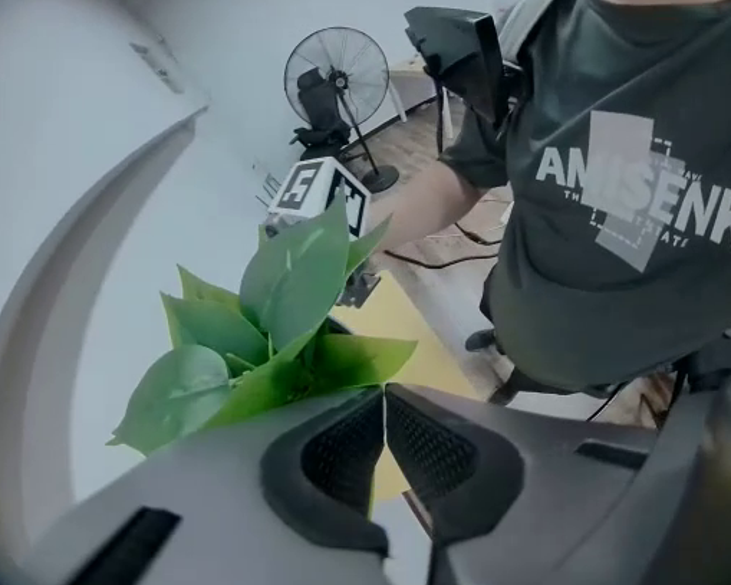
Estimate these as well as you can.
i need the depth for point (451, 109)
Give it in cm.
210.2 cm
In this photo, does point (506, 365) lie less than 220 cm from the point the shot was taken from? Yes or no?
yes
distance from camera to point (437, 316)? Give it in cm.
130.2 cm
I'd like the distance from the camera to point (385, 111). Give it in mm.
2237 mm
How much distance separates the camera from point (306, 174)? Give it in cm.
18.5 cm
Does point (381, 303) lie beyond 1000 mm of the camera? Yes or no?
no
